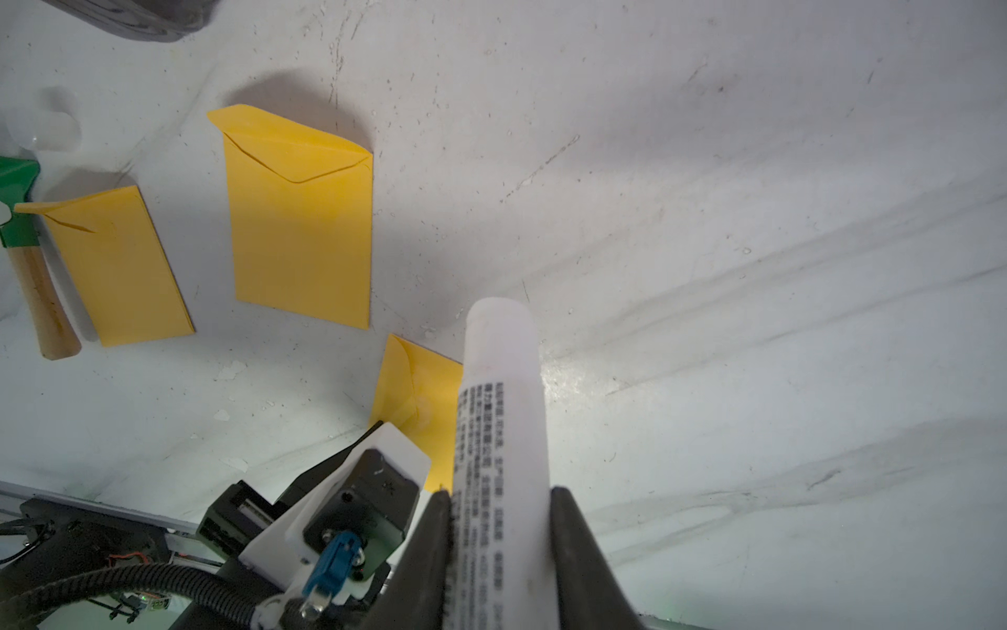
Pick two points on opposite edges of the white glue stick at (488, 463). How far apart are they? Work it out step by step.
True size ≈ 2.2 cm
Edges: (454, 463), (547, 463)
Size in pixels = 547 − 454 = 93 px
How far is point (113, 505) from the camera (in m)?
0.381
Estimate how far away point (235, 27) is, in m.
0.216
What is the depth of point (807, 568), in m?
0.234
